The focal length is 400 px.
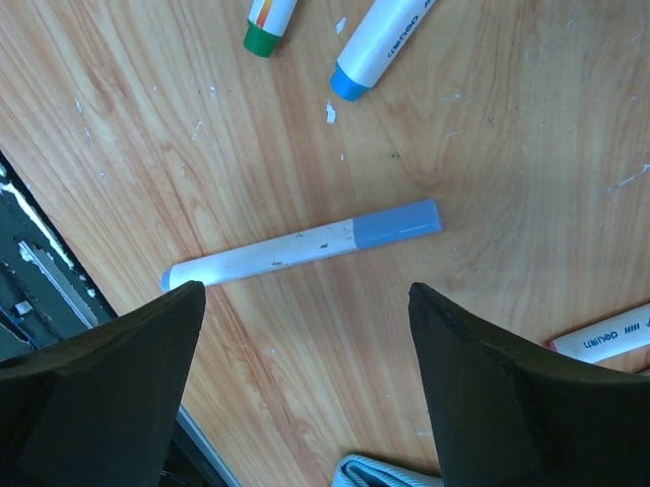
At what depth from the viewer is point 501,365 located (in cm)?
7.5

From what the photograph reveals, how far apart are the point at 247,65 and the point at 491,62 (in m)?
0.074

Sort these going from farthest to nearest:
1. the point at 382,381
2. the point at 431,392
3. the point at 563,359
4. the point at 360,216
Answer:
the point at 382,381
the point at 360,216
the point at 431,392
the point at 563,359

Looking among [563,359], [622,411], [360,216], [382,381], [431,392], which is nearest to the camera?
[622,411]

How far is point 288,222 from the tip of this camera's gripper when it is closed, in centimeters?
2.9

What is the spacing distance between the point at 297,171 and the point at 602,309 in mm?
134

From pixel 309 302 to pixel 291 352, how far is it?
0.124ft

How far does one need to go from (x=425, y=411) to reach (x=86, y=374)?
185 mm

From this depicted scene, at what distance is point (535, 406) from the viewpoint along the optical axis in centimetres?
6.3

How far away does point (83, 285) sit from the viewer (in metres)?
0.201

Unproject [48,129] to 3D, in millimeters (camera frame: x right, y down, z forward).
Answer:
(-106, -43, 151)

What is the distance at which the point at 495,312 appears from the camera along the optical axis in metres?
0.168

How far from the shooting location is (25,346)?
0.232 m

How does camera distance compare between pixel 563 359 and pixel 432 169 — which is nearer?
pixel 563 359

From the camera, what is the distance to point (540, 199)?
0.136 meters

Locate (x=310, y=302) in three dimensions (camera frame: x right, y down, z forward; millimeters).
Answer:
(-5, 28, 181)

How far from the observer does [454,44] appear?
11.3cm

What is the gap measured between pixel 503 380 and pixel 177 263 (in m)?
0.148

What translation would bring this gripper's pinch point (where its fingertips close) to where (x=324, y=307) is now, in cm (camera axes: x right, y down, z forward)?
(0.8, 1.1, 3.3)

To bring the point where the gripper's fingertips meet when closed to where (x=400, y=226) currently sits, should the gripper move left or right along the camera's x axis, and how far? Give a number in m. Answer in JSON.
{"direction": "right", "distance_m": 0.034}

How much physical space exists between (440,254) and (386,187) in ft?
0.119

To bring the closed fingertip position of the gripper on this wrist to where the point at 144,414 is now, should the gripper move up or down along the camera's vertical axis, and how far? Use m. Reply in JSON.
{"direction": "down", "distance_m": 0.025}

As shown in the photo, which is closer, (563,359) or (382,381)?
(563,359)

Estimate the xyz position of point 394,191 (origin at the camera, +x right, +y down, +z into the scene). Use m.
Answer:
(0.026, -0.018, 0.143)

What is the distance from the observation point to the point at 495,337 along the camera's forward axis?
0.092 m

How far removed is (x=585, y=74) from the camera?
0.112 m

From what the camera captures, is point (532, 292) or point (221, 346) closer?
point (532, 292)
